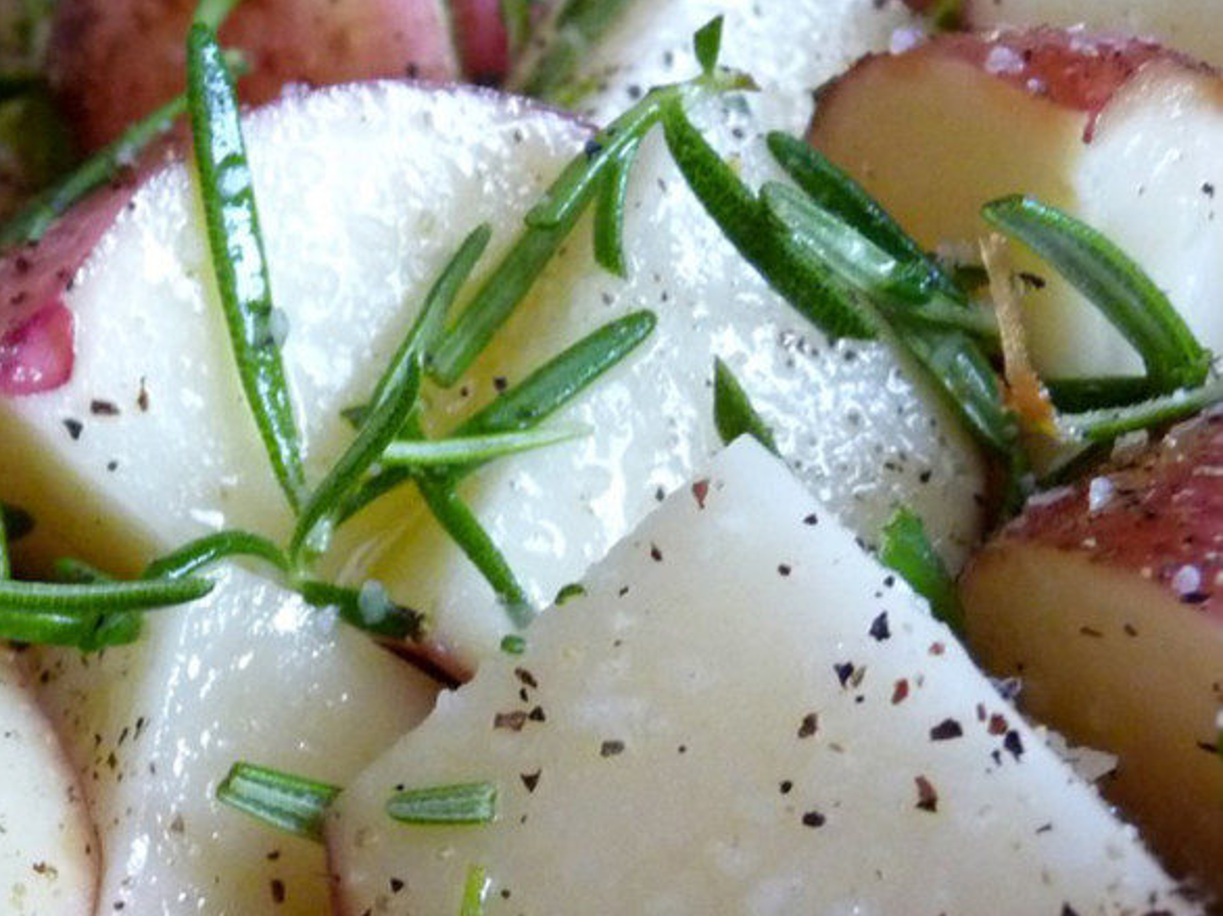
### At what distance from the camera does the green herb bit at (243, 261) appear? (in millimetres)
About 140 millimetres.

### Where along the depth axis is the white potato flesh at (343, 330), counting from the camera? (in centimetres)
About 14.4 centimetres.

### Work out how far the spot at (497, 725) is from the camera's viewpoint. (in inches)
About 5.1 inches.

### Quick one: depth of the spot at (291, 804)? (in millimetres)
About 134 millimetres.

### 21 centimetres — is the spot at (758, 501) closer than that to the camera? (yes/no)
Yes.

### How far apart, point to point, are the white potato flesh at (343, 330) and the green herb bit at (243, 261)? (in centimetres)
About 0.7 centimetres.

